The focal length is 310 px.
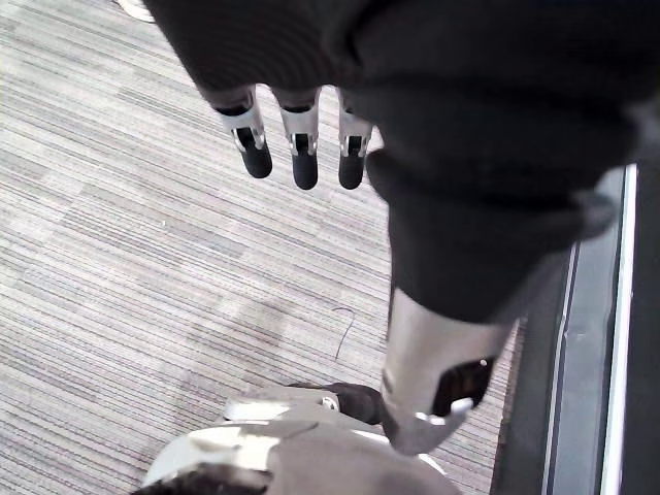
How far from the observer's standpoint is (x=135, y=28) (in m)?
0.754

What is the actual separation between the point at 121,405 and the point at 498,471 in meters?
0.644

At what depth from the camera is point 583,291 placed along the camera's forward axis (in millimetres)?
519

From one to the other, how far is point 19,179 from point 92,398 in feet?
1.487

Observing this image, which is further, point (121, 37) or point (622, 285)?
point (121, 37)

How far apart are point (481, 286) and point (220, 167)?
0.689 meters

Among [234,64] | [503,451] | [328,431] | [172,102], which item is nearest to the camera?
[234,64]

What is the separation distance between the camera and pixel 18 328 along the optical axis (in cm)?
52.7

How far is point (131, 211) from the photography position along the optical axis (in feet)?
2.002

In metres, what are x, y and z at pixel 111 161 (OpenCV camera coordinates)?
(-0.466, -0.198, 0.638)

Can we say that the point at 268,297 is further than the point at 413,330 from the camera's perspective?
Yes

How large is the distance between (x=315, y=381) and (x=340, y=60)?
0.558 meters

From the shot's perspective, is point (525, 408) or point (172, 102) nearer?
point (525, 408)

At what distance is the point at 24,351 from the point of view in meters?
0.518

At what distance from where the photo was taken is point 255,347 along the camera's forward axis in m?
0.561

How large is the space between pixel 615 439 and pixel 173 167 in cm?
89.1

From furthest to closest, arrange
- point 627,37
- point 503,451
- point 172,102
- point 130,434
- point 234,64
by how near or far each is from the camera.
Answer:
point 172,102 > point 503,451 > point 130,434 > point 234,64 > point 627,37

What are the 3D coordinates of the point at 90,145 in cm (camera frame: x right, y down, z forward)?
(-51.5, -23.2, 64.3)

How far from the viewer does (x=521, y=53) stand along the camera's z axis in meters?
0.045

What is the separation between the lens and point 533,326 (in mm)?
587

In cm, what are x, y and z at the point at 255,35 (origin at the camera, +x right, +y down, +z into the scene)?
(-1.8, -4.8, 6.7)

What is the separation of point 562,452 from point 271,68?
1.915 ft

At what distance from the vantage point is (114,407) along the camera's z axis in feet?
1.673
